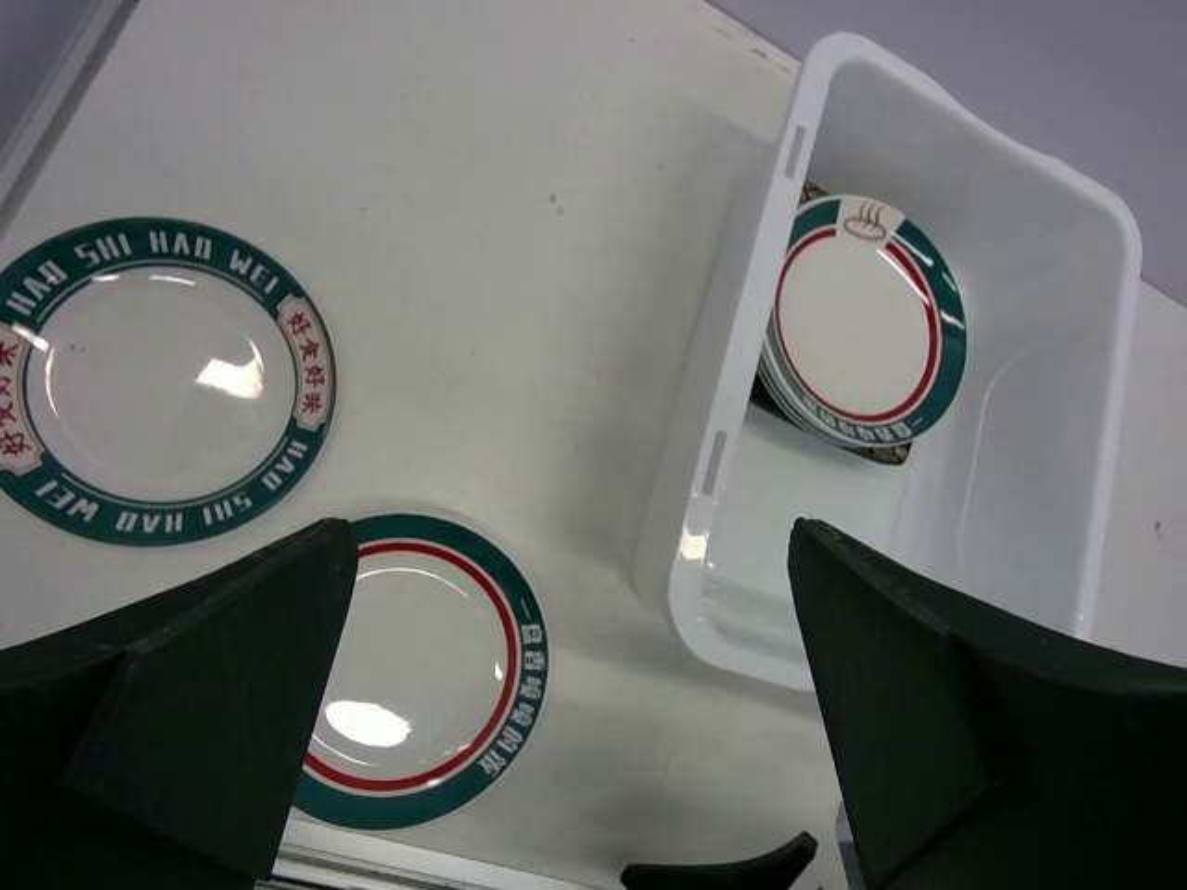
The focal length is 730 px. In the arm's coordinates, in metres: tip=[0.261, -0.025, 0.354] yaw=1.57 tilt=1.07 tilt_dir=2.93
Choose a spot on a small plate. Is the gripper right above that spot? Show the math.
Small plate: at (438, 677)
Spot straight below the gripper: (407, 553)
Offset right in the image: about 0.022 m
Offset up in the image: about -0.081 m
Image right, in the arm's axes = (cos(yaw), sin(yaw)) = (cos(1.57), sin(1.57)) = (0.001, 1.000)
Image up, in the arm's axes = (-sin(yaw), cos(yaw)) = (-1.000, 0.001)
Move = offset right * image right + offset up * image up = 0.022 * (0.001, 1.000) + (-0.081) * (-1.000, 0.001) = (0.081, 0.022) m
New position = tip + move = (0.261, -0.025) + (0.081, 0.022) = (0.342, -0.003) m
Length of the move = sqrt(0.081^2 + 0.022^2) = 0.084 m
Lined up (within 0.02 m)? 0.084 >= 0.02, so no
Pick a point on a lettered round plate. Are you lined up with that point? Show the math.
Lettered round plate: at (167, 356)
Spot straight below the gripper: (407, 553)
Offset right in the image: about -0.148 m
Offset up in the image: about 0.120 m
Image right, in the arm's axes = (cos(yaw), sin(yaw)) = (cos(1.57), sin(1.57)) = (0.001, 1.000)
Image up, in the arm's axes = (-sin(yaw), cos(yaw)) = (-1.000, 0.001)
Move = offset right * image right + offset up * image up = -0.148 * (0.001, 1.000) + 0.120 * (-1.000, 0.001) = (-0.120, -0.148) m
New position = tip + move = (0.261, -0.025) + (-0.120, -0.148) = (0.141, -0.173) m
Length of the move = sqrt((-0.120)^2 + (-0.148)^2) = 0.191 m
Lined up (within 0.02 m)? 0.191 >= 0.02, so no
